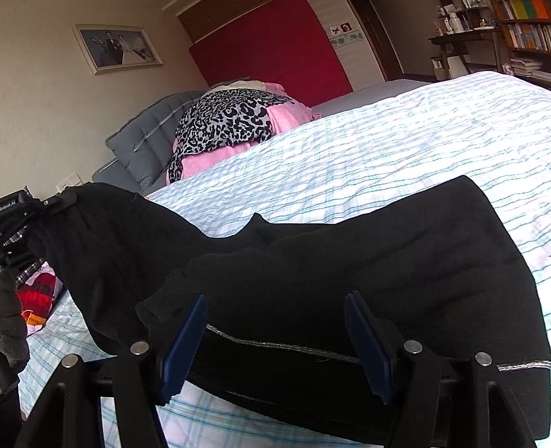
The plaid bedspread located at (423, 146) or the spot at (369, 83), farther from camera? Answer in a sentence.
Of the plaid bedspread located at (423, 146) and the spot at (369, 83), the more distant from the viewpoint is the spot at (369, 83).

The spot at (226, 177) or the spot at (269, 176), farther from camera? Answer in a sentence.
Of the spot at (226, 177) and the spot at (269, 176), the more distant from the viewpoint is the spot at (226, 177).

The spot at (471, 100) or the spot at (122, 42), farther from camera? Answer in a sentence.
Of the spot at (471, 100) and the spot at (122, 42), the more distant from the viewpoint is the spot at (122, 42).

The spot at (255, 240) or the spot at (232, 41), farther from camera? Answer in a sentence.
Of the spot at (255, 240) and the spot at (232, 41), the more distant from the viewpoint is the spot at (232, 41).

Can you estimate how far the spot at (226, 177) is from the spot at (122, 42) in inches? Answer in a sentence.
A straight line from the spot at (122, 42) to the spot at (226, 177) would be 96.1 inches long.

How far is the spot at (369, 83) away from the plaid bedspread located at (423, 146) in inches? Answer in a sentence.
The estimated distance from the plaid bedspread located at (423, 146) to the spot at (369, 83) is 147.4 inches.

